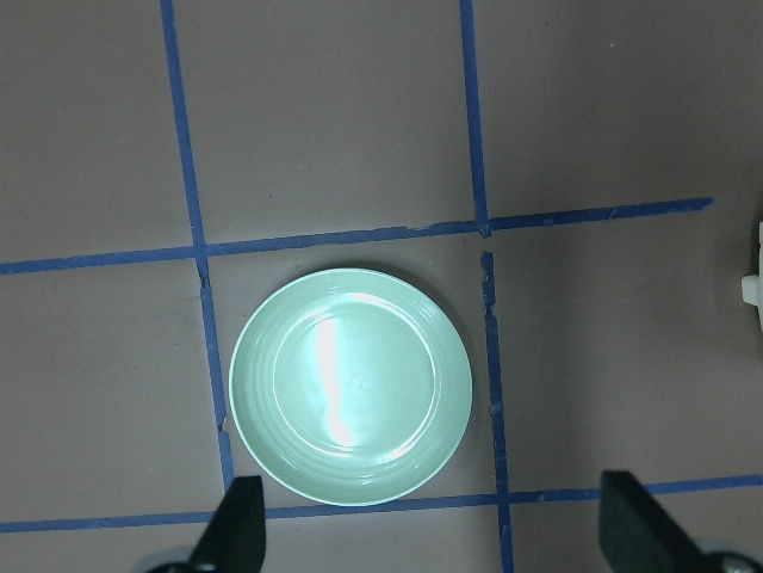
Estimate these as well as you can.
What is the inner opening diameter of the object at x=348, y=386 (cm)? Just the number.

19

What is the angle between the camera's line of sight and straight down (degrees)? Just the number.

8

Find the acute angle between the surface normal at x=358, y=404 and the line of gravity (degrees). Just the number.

1

